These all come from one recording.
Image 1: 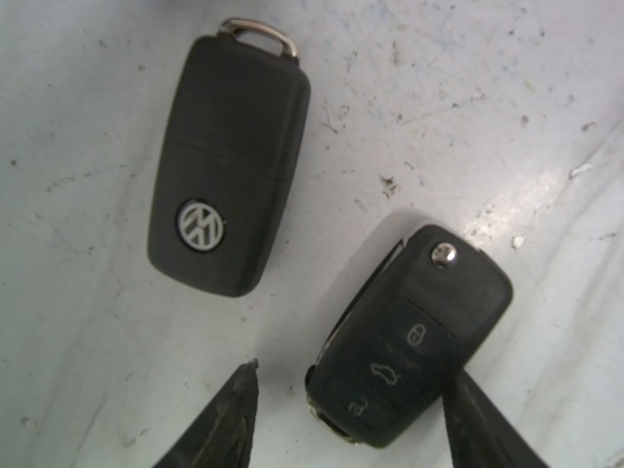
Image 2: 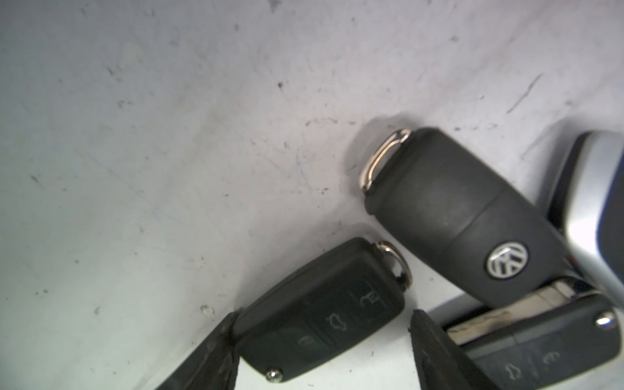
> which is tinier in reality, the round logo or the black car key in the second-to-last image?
the round logo
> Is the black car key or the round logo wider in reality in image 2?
the black car key
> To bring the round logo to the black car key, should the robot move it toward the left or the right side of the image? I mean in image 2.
left
